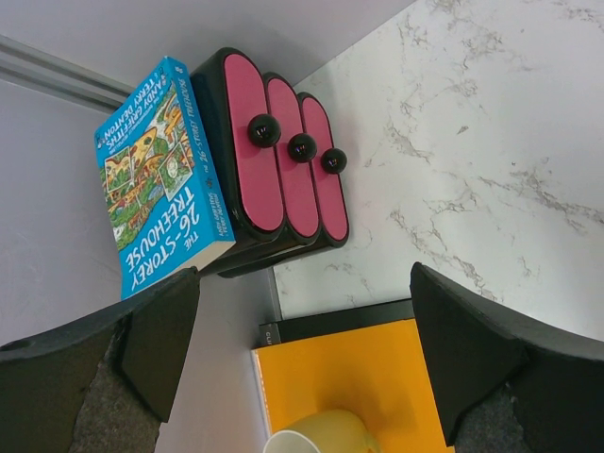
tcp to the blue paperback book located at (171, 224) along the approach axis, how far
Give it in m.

0.122 metres in the pointing direction.

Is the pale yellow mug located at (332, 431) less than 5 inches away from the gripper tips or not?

No

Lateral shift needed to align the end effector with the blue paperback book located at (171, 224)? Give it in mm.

Probably 114 millimetres to the left.

